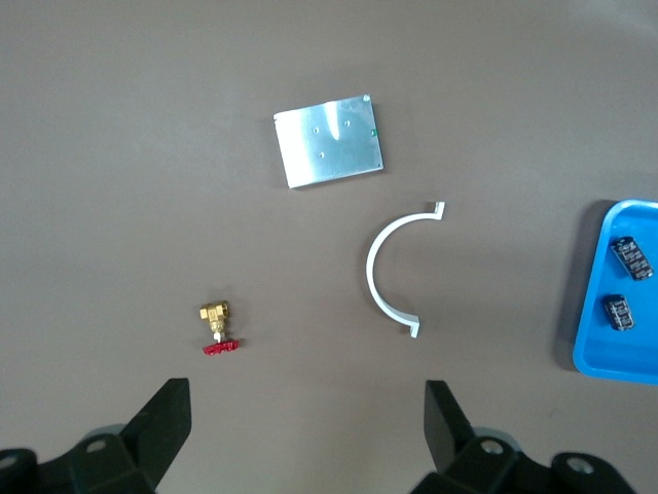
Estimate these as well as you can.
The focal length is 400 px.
In the real world, how wide is the silver metal plate? Roughly is fine. Use a full sentence.
Answer: In reality, the silver metal plate is 130 mm wide.
In the actual world, the white curved bracket near (x=403, y=318) is how far from the tray near (x=624, y=355)? Roughly is fine. Use a full sentence.
Answer: A straight line from the white curved bracket near (x=403, y=318) to the tray near (x=624, y=355) would be 354 mm long.
